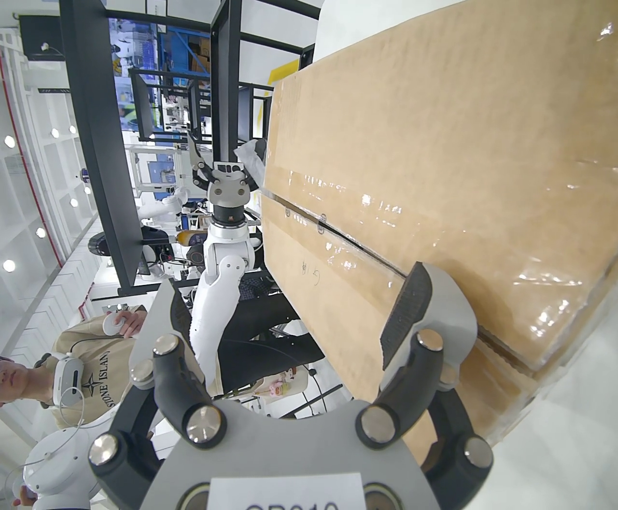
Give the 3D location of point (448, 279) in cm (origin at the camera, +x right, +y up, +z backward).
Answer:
(5.5, -1.1, -8.7)

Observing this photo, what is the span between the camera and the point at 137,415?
2.61 inches

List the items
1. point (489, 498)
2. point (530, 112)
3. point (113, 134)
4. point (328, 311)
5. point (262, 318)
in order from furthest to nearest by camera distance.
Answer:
point (262, 318) > point (113, 134) > point (489, 498) > point (328, 311) > point (530, 112)

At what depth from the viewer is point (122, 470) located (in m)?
0.05

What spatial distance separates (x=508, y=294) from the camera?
0.256 feet

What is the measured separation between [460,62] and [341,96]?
0.08 metres

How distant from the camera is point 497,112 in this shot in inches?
2.96

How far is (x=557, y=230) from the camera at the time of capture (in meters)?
0.07

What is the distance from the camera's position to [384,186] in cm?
12.7

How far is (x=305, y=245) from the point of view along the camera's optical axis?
0.22 meters

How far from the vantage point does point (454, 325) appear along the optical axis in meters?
0.08

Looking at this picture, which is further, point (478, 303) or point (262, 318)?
point (262, 318)

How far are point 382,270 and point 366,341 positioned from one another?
0.06 meters

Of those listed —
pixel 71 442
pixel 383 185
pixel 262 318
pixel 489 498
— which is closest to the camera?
pixel 383 185

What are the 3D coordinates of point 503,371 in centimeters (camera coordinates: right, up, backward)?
(7.2, -4.3, -8.0)

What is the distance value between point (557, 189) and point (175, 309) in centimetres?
13.9

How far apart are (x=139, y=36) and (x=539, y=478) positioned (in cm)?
438.7

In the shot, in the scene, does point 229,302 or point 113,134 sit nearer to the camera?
point 229,302

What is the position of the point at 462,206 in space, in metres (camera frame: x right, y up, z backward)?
(0.062, 0.018, -0.090)

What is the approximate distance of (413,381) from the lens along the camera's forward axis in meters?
0.07

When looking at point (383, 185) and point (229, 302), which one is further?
point (229, 302)

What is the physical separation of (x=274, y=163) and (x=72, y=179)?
19.168ft
